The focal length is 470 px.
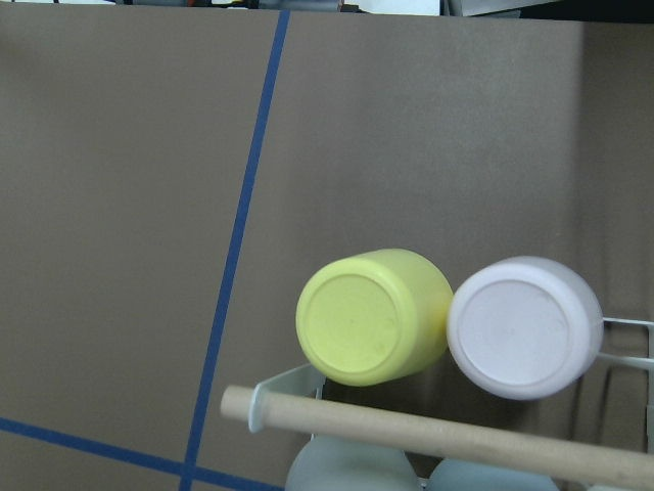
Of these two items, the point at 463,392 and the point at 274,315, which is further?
the point at 274,315

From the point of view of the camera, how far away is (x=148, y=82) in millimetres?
439

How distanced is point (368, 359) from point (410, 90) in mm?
262

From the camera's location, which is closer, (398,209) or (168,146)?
(398,209)

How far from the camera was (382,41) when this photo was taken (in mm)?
406

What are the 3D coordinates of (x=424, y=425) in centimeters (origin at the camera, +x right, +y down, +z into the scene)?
(3.7, 7.0, 18.4)

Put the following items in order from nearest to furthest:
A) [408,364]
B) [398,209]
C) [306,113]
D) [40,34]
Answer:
[408,364] → [398,209] → [306,113] → [40,34]

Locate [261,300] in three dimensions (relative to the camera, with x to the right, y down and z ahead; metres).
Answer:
(-0.054, 0.046, 0.383)

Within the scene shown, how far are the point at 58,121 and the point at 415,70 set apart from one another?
13.18 inches

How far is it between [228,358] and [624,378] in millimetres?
291

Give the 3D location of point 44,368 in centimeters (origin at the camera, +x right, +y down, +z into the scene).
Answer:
(-24.4, 10.7, 40.5)

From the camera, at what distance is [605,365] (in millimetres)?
331

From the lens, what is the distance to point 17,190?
442 mm

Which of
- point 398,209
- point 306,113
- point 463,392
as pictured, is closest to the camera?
point 463,392

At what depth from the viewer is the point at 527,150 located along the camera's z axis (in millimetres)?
368

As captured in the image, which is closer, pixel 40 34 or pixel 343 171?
pixel 343 171

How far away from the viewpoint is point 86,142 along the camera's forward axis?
1.441 ft

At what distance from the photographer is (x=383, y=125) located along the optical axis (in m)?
0.39

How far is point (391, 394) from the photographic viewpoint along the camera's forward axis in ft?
1.15

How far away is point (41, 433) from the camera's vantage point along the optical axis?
0.39 meters

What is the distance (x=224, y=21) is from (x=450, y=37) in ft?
0.67

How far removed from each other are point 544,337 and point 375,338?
7.0 centimetres

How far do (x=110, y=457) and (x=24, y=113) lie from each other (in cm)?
33.2
